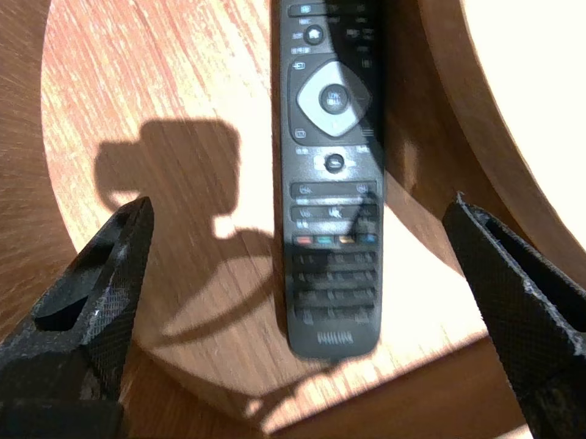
What depth would a depth sensor at the camera report for the spot at [115, 61]? Answer in a sentence. Along the camera's viewing axis, the spot at [115, 61] is 7.6 inches out.
Does the spot at [154, 160] lie beyond 6 inches of the camera? Answer yes or no. Yes.
What's the distance to the spot at [446, 195] from the camera position? Answer in a sentence. From the viewpoint of this photo, the spot at [446, 195] is 8.3 inches away.
From this vantage point, how far off is the spot at [257, 159]? Answer in a sentence. The z-distance from the camera to the spot at [257, 159] is 8.0 inches.
